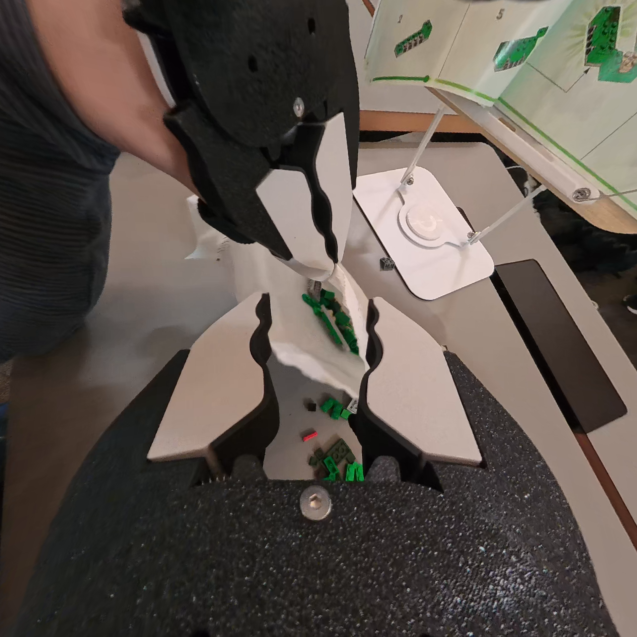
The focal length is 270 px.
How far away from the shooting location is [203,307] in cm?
30.0

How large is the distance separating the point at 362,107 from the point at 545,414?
0.511 meters

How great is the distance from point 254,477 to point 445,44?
0.324 m

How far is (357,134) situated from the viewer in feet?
0.446

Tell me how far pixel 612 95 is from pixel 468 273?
21.8 centimetres

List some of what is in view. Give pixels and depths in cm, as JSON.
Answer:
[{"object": "white stand", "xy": [431, 234], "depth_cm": 40.3}, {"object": "instruction sheet", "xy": [517, 51], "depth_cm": 20.7}]

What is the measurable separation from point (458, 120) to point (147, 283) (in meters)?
0.574

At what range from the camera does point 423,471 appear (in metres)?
0.062

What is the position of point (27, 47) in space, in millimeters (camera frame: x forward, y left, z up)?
(84, 91, 85)

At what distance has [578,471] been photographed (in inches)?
12.84

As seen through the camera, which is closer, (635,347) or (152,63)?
(152,63)

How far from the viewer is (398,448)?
65mm

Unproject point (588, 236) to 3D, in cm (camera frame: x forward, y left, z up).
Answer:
(145.6, -146.9, 44.9)

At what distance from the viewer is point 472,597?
0.039m

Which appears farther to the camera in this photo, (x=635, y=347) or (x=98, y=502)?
(x=635, y=347)

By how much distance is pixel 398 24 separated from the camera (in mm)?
245

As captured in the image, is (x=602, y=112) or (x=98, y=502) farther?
(x=602, y=112)

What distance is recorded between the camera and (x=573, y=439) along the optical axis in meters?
0.341
